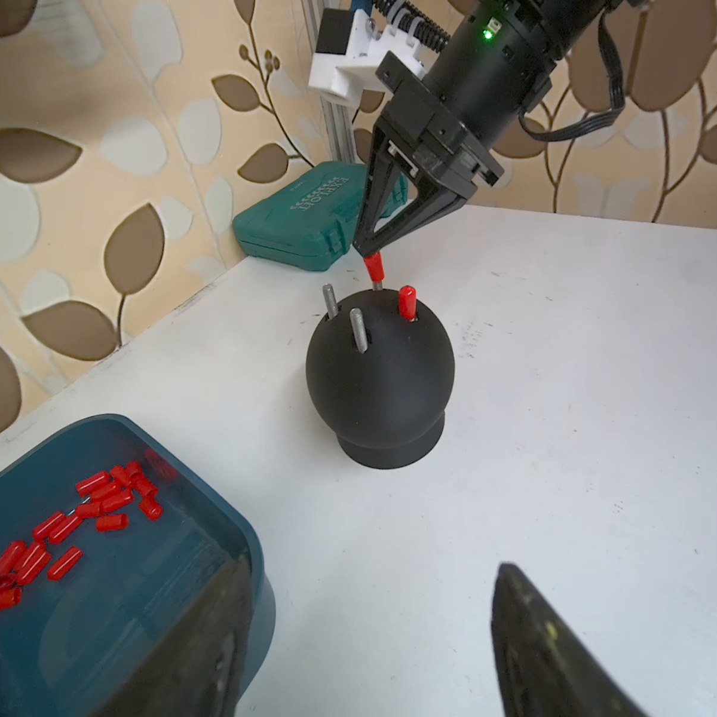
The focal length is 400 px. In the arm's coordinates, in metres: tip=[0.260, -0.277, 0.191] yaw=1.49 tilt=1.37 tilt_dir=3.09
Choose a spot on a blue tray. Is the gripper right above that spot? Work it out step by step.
Blue tray: pixel (43, 658)
Spot straight below the gripper: below the picture
Offset right in the picture ≈ -0.252 m
Offset up in the picture ≈ 0.049 m
Picture right, in the arm's axes = (cos(yaw), sin(yaw)) = (cos(1.49), sin(1.49)) = (0.081, 0.997)
Picture up, in the arm's axes = (-sin(yaw), cos(yaw)) = (-0.997, 0.081)
Move = offset right × picture right + offset up × picture up = -0.252 × (0.081, 0.997) + 0.049 × (-0.997, 0.081) = (-0.069, -0.247) m
Target = tip + move = (0.260, -0.277) + (-0.069, -0.247) = (0.191, -0.524) m
Distance to move = √((-0.069)² + (-0.247)²) = 0.256 m
Lined up (within 0.02 m)? 0.256 ≥ 0.02, so no
